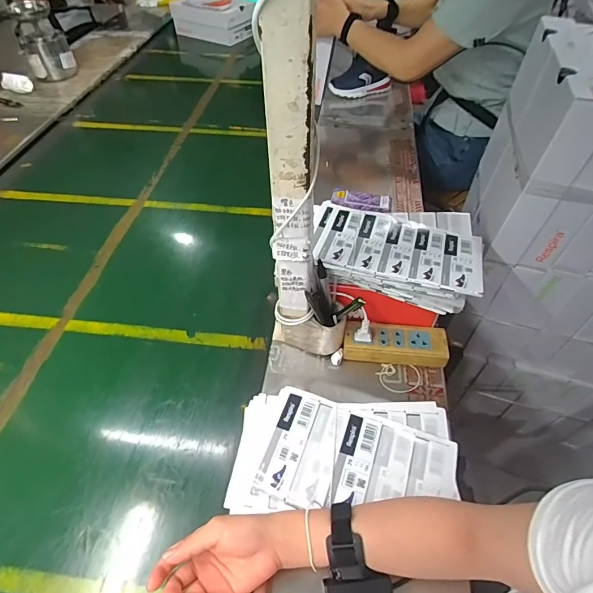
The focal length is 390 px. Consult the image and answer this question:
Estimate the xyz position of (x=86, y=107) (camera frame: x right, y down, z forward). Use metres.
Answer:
(-0.759, -0.683, 1.424)

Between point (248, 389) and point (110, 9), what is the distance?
2100mm

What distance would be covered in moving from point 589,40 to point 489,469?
42.13 inches

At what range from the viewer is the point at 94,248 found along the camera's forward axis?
32.33 inches

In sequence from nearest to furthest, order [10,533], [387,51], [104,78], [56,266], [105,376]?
[10,533]
[105,376]
[56,266]
[387,51]
[104,78]

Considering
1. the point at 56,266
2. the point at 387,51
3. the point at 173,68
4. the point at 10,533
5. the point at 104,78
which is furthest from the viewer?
the point at 173,68

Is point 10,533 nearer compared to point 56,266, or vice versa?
point 10,533

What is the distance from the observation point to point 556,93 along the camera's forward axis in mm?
525

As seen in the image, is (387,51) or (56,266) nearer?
(56,266)

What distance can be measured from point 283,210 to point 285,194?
1.9cm

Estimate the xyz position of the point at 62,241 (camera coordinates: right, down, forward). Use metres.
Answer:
(-0.493, -0.116, 0.831)

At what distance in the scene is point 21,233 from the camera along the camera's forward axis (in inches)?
33.30

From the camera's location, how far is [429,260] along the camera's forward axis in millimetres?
575

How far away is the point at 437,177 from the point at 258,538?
3.559 feet

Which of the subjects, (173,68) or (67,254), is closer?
(67,254)

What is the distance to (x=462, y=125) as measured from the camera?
108.8 centimetres

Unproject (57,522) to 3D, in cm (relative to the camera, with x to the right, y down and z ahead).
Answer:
(-29.6, 28.1, 49.0)

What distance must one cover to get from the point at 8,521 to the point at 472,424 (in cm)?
95.9

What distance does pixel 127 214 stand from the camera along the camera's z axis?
88.9cm

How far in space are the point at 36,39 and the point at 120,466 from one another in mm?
1388

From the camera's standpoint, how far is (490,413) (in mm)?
950

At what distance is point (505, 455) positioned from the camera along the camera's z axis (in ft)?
3.49

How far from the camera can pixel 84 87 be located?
1.32 meters
